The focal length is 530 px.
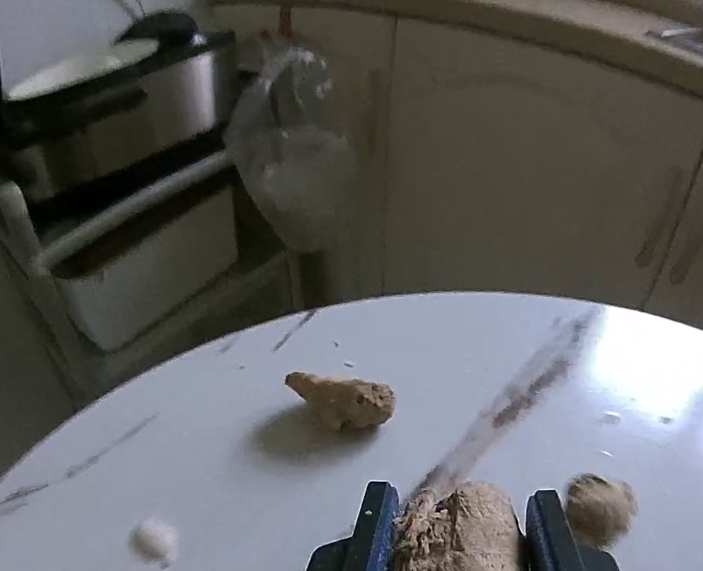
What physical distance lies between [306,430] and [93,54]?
0.74 metres

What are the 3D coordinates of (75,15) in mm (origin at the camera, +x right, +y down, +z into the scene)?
(-495, -478, 791)

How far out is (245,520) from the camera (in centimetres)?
18.7

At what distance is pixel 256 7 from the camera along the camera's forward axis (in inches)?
33.60

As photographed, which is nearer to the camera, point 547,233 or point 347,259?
point 547,233

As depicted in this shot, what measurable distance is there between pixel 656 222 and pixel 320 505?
0.53m

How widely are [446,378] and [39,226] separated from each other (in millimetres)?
597

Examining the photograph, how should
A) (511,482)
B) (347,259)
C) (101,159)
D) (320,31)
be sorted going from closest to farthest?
(511,482), (101,159), (320,31), (347,259)

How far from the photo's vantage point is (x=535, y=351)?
9.94 inches

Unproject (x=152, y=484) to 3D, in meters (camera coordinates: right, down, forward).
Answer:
(-0.082, 0.075, 0.200)

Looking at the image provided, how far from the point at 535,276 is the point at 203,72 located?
0.53m

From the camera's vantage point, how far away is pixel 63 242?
0.61 metres

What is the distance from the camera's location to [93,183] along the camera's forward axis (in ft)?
2.11

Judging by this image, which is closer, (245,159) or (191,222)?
(245,159)

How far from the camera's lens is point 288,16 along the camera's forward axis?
2.656ft

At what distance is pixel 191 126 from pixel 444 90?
0.34 meters

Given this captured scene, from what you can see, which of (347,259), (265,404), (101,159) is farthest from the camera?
(347,259)

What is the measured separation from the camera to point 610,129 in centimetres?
54.5

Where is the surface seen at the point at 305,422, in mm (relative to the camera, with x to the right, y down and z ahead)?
(-20, 56, 223)

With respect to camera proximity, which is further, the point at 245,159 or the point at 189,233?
the point at 189,233

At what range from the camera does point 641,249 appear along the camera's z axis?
579 millimetres

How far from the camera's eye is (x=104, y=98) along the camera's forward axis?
1.964 ft

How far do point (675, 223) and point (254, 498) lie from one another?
54.0cm
